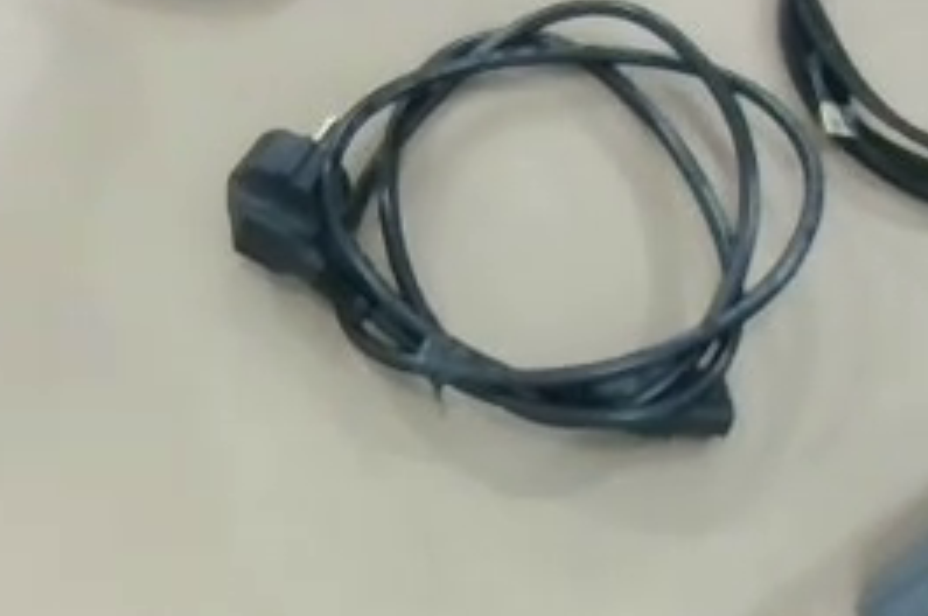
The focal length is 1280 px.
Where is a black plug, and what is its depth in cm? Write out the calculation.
Position in the image: (278, 176)
Endpoints: (229, 210), (320, 207)
Size in the image = sqrt((320 - 229)**2 + (210 - 207)**2) = 91 px
Actual size ~ 2.9 cm
Distance from the camera = focal length * actual size / size in the image = 1280 * 2.9 / 91 = 40.8 cm
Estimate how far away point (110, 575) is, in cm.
37.9
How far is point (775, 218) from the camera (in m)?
0.430
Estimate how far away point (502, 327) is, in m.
0.411
